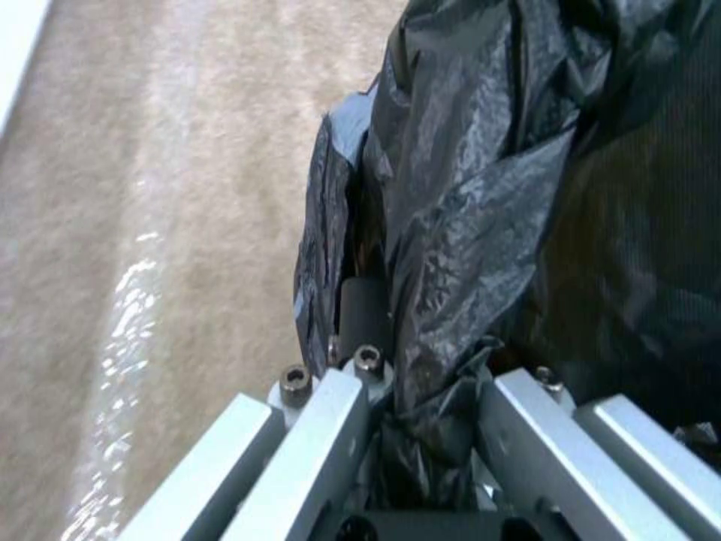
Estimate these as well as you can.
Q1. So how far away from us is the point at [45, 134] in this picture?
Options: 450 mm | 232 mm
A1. 450 mm

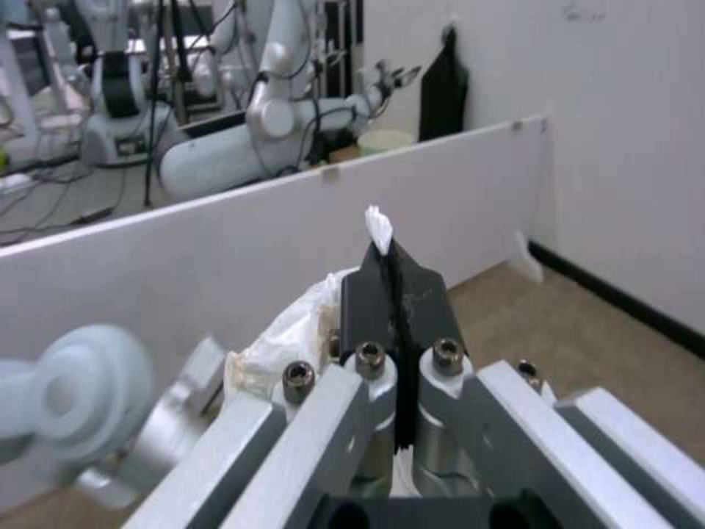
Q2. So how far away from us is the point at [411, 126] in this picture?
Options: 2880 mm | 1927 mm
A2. 1927 mm

